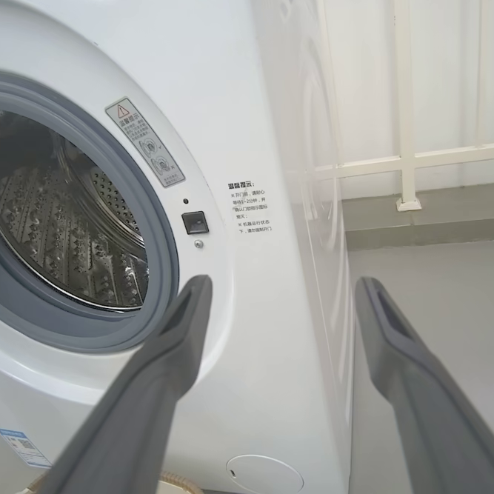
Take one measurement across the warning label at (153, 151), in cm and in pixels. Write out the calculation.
True size ≈ 7.9 cm
Opposite edges: (116, 103), (177, 182)
Size in pixels = √((177 - 116)² + (182 - 103)²) = 100 px
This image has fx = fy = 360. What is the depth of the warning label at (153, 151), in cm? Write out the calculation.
Depth = focal length · true size / size in pixels = 360 · 7.9 / 100 = 28.4 cm
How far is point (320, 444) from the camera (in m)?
0.411
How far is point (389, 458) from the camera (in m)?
0.534
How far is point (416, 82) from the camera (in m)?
0.976
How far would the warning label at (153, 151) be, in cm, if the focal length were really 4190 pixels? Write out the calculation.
Depth = focal length · true size / size in pixels = 4190 · 7.9 / 100 = 331.0 cm
